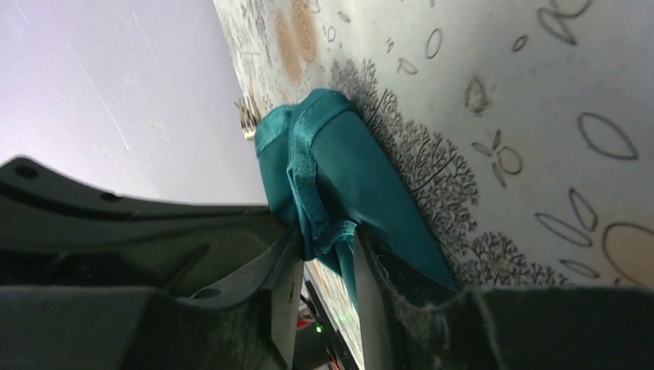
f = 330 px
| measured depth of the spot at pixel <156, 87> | 21 in. |
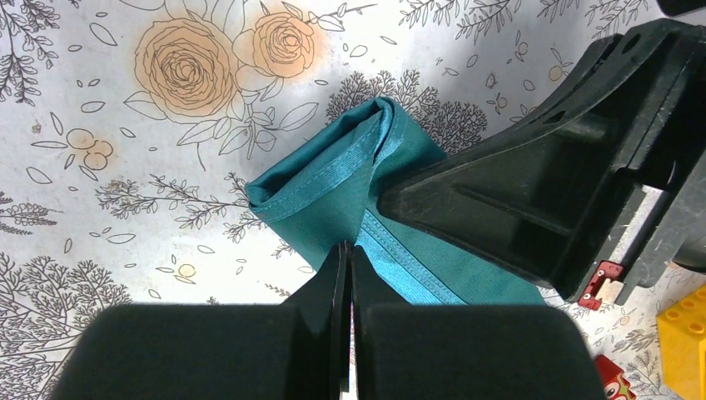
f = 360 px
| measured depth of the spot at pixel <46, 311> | 6 in. |
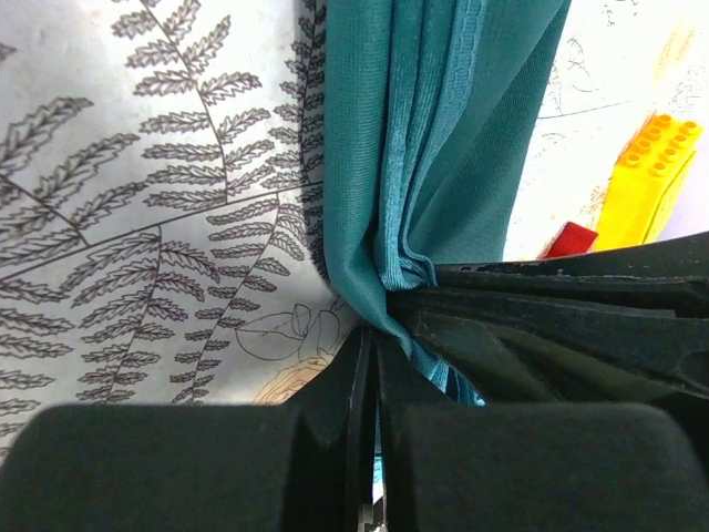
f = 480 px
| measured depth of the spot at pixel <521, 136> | 5 in. |
